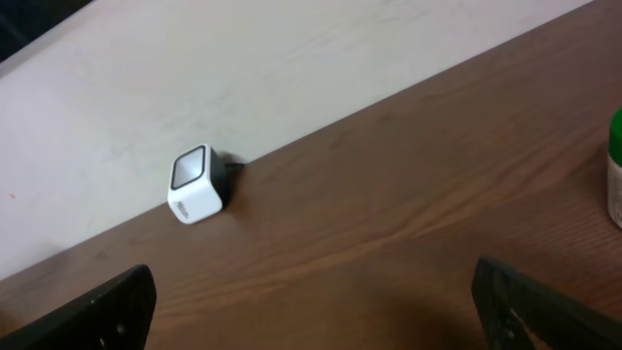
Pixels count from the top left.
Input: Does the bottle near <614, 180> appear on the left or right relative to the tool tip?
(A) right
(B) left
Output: (A)
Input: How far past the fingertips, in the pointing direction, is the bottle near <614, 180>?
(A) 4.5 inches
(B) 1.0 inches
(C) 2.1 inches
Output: (A)
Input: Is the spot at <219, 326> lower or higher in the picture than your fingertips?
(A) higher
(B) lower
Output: (B)
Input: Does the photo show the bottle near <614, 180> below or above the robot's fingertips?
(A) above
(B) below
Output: (A)
